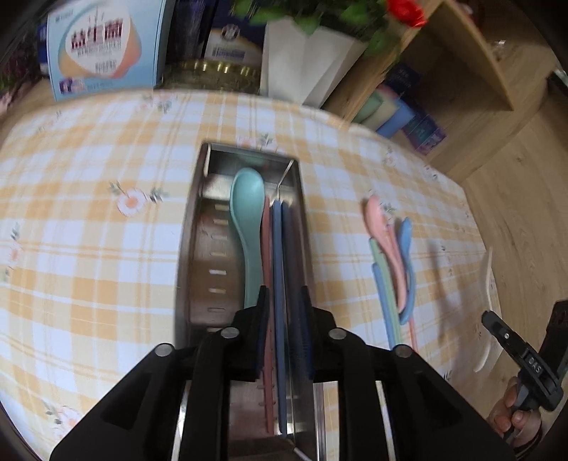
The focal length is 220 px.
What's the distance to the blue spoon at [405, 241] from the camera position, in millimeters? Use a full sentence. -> The blue spoon at [405, 241] is at a depth of 266 mm.
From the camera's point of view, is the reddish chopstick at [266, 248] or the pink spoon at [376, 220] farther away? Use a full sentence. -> Of the pink spoon at [376, 220] and the reddish chopstick at [266, 248], the one with the larger depth is the pink spoon.
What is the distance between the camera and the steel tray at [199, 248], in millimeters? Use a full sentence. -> The steel tray at [199, 248] lies at roughly 178 mm from the camera.
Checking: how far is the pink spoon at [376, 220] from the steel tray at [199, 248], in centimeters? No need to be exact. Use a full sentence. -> Measured in 3D, the distance from the pink spoon at [376, 220] to the steel tray at [199, 248] is 21 cm.
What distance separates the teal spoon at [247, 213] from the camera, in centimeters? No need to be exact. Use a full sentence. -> The teal spoon at [247, 213] has a depth from the camera of 19 cm.
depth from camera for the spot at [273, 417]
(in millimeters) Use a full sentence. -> From the viewpoint of this photo, the spot at [273, 417] is 132 mm away.
